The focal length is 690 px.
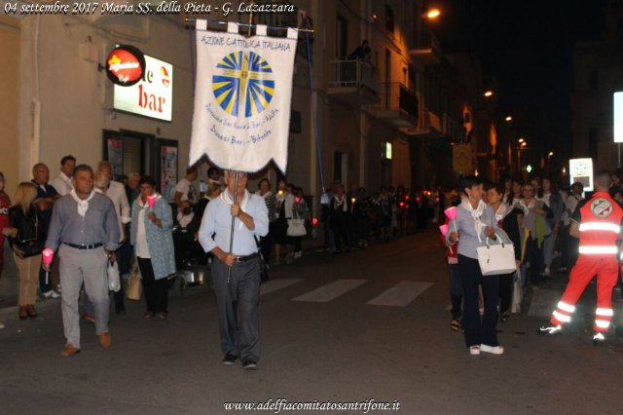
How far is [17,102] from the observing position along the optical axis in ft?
38.5

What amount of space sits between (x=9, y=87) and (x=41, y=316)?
4278 millimetres

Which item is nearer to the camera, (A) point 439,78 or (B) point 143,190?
(B) point 143,190

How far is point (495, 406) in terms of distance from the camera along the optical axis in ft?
18.0

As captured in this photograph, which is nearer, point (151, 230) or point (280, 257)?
point (151, 230)

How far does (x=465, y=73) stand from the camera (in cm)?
5606

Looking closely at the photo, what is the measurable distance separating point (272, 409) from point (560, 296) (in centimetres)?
707

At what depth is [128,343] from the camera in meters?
7.73

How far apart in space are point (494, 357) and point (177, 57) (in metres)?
11.7

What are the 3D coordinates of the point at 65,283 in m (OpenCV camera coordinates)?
(-2.58, 0.80, 7.21)

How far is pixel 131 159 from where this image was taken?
1489 centimetres

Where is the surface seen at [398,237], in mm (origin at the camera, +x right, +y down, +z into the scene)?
(3174, 1082, 25062)

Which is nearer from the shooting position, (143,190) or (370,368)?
(370,368)

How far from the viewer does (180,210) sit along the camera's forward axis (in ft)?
38.4

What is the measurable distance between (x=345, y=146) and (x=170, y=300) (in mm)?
17258

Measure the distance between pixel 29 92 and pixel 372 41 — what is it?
20.5 metres

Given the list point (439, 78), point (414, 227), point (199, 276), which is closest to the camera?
point (199, 276)

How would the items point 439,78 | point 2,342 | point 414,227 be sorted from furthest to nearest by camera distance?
point 439,78 > point 414,227 > point 2,342

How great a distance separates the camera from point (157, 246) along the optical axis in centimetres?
919

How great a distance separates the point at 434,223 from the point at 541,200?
2103 centimetres

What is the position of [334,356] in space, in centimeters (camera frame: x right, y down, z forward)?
(24, 154, 711)

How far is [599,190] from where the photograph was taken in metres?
7.93

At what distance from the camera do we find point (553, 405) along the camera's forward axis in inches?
218
